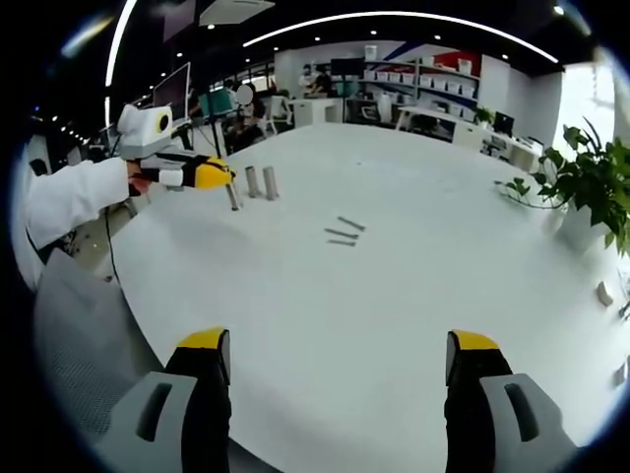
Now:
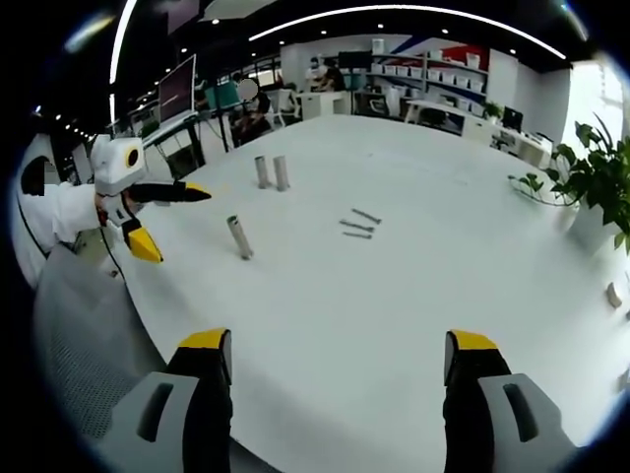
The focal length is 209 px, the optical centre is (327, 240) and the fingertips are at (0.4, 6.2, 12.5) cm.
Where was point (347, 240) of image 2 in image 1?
[336, 248]
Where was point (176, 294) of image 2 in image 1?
[171, 298]
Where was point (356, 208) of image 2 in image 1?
[342, 216]
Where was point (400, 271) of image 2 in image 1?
[385, 276]
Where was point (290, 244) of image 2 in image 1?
[279, 252]
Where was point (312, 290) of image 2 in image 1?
[300, 295]
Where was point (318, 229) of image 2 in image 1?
[307, 237]
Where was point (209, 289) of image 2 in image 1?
[203, 293]
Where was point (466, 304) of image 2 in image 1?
[453, 306]
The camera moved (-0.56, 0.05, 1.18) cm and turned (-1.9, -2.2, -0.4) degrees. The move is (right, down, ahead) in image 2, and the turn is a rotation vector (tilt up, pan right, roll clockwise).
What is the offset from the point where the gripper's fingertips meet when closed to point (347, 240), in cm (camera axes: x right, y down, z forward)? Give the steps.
In image 1: (336, 248)
Lens distortion: small
Without the rotation = (336, 248) rotated by (1.9, 2.2, 0.4) degrees = (344, 241)
Disparity in x = 344 - 347 = -3 px, too small to triangulate
Depth by eye ≈ 27.6 cm
Right of the camera = (x - centre x) · depth / focal length = (347 - 327) · 27.6 / 209 = 2.6 cm
Down from the camera = (y - centre y) · depth / focal length = (240 - 240) · 27.6 / 209 = 0.0 cm
Offset = (right, down, depth) - fingertips = (2.6, 0.0, 27.6) - (0.4, 6.2, 12.5) = (2.2, -6.2, 15.1) cm
Is that point where the fingertips would close? no
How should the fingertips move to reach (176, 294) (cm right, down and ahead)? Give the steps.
In image 1: (171, 298)
Lens distortion: too large to triangulate
Depth by eye ≈ 21.6 cm
Right of the camera ≈ -19.9 cm
Down from the camera ≈ 7.1 cm
Offset = (right, down, depth) - fingertips = (-19.9, 7.1, 21.6) - (0.4, 6.2, 12.5) = (-20.3, 0.9, 9.1) cm
Is that point where the fingertips would close? no
